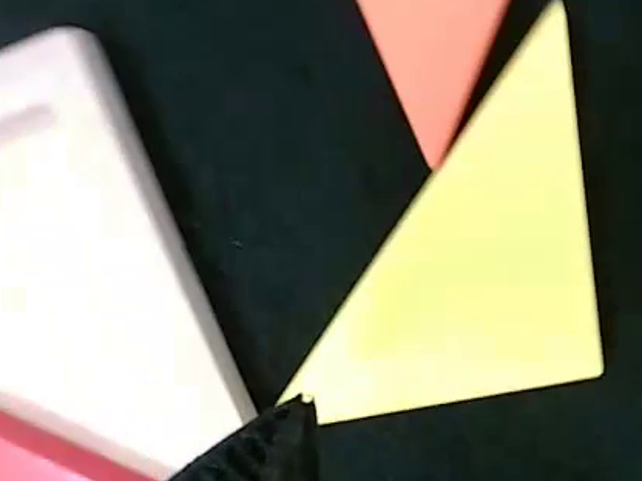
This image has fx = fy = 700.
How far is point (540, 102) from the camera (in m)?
0.122
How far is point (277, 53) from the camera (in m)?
0.131
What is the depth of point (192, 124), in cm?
13.6
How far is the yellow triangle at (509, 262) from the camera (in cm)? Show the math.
Real size ≈ 4.4 cm
Opposite edges: (415, 198), (599, 323)
Size in the image = sqrt((599 - 415)^2 + (323 - 198)^2) = 222 px
Depth = focal length * real size / size in the image = 700 * 4.4 / 222 = 13.9 cm
